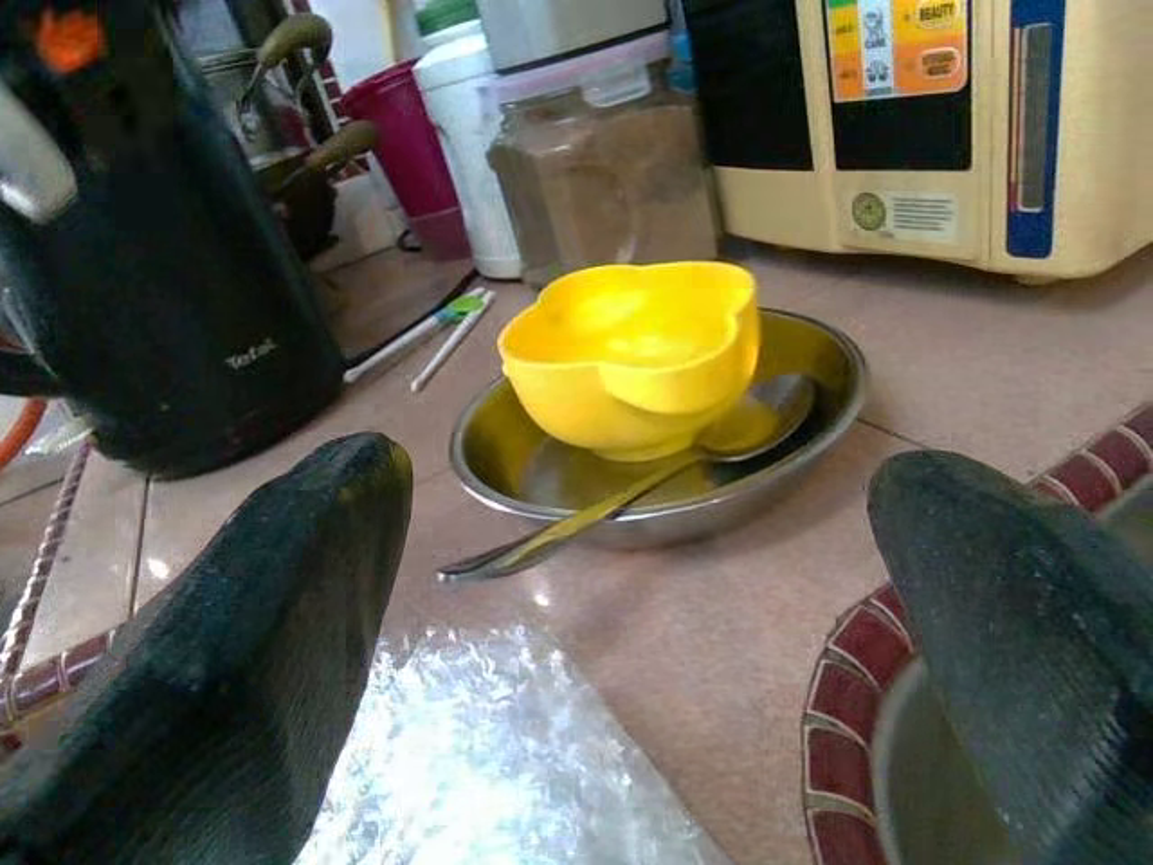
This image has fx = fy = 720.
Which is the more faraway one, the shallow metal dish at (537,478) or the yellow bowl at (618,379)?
It's the shallow metal dish.
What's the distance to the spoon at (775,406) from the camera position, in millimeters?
Around 275 millimeters.
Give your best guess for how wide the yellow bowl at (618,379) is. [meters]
Somewhere near 0.090 meters.
